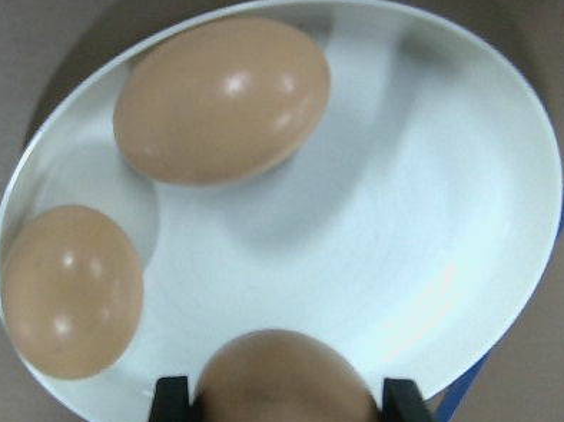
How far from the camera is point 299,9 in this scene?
177mm

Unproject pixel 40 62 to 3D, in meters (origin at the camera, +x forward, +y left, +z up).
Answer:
(0.180, 0.067, 0.042)

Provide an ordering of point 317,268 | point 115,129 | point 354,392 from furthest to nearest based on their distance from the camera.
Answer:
point 317,268
point 115,129
point 354,392

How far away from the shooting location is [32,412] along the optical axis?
0.839 feet

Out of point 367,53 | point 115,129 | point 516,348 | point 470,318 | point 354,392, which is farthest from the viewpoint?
point 516,348

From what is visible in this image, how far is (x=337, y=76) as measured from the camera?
19.6 centimetres

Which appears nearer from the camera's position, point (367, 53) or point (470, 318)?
point (367, 53)

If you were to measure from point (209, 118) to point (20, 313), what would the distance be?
0.080 m

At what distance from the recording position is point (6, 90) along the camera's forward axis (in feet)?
0.597

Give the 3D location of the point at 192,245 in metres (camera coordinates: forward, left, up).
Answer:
(0.221, 0.030, -0.012)

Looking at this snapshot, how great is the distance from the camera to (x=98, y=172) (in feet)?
0.643

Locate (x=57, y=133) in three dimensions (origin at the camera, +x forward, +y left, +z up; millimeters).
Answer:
(179, 62, 21)

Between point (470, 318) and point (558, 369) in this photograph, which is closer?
point (470, 318)

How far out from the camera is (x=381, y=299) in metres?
0.252

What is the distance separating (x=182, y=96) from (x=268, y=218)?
7.1cm

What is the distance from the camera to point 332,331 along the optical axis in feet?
0.843

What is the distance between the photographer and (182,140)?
164 millimetres

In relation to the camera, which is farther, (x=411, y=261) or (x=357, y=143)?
(x=411, y=261)

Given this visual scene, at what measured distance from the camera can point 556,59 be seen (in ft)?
0.705

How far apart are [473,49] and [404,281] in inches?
3.66

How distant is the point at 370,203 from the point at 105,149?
90 mm

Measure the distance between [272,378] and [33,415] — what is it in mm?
157

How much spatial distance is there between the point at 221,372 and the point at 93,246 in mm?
62
